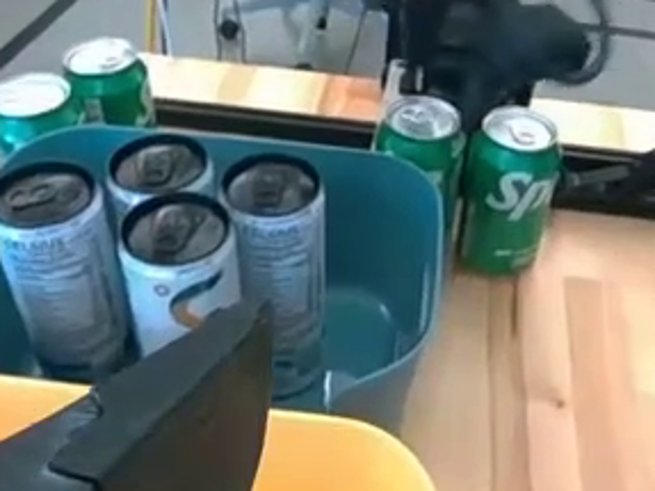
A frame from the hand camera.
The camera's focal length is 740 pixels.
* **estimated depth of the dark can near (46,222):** 0.364 m
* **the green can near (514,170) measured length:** 0.129 m
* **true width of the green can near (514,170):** 0.061 m
